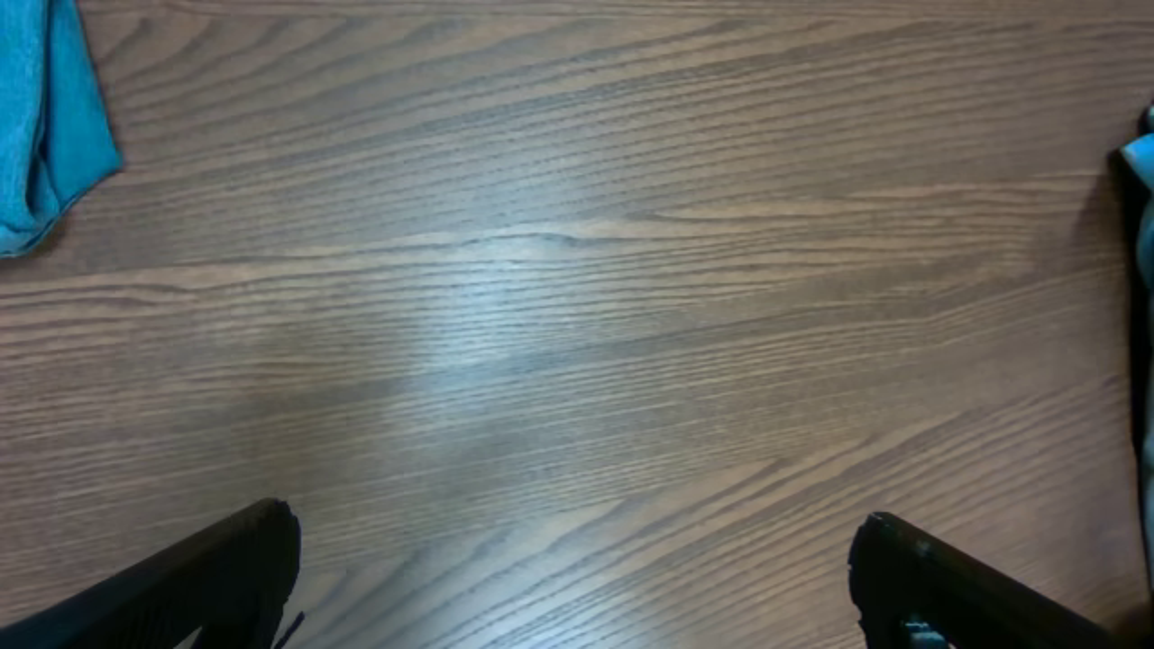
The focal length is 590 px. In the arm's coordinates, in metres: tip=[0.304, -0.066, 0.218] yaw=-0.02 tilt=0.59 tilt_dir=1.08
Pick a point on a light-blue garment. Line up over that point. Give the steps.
Light-blue garment: pixel (58, 150)
Where the gripper would land: (451, 413)
Error right in the picture ≈ -0.174 m
Error up in the picture ≈ 0.119 m
Picture right, in the arm's axes = (cos(yaw), sin(yaw)) = (cos(-0.02), sin(-0.02)) = (1.000, -0.020)
Picture up, in the arm's axes = (-sin(yaw), cos(yaw)) = (0.020, 1.000)
Move = error right × picture right + error up × picture up = -0.174 × (1.000, -0.020) + 0.119 × (0.020, 1.000) = (-0.172, 0.122) m
Goal = tip + move = (0.304, -0.066) + (-0.172, 0.122) = (0.132, 0.056) m
Length of the move = √((-0.172)² + 0.122²) = 0.211 m
Lined up before moving (within 0.02 m)? 0.211 ≥ 0.02, so no
